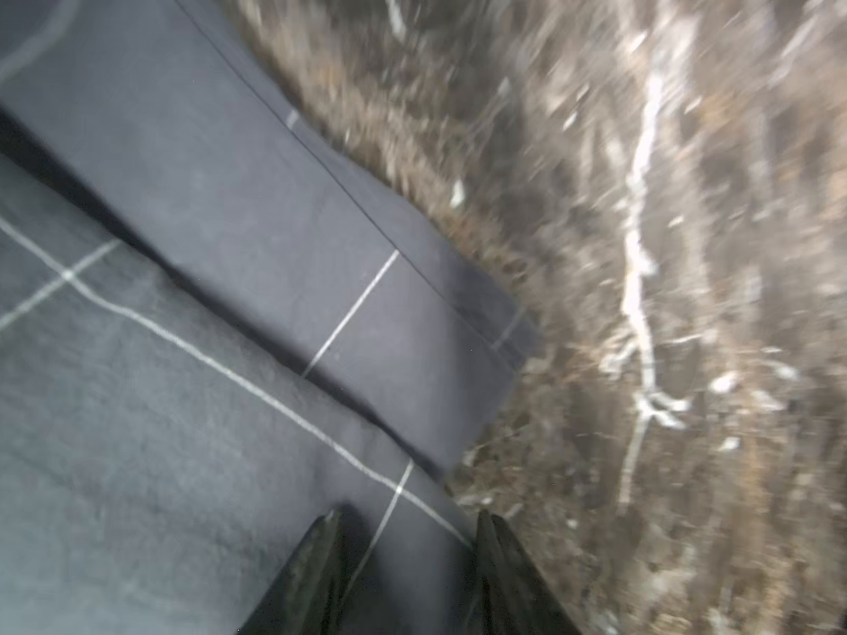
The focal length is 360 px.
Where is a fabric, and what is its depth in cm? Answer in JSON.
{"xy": [136, 87], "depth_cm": 9.0}
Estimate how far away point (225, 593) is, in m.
0.082
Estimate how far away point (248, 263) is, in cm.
10.0
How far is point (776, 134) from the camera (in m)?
0.160
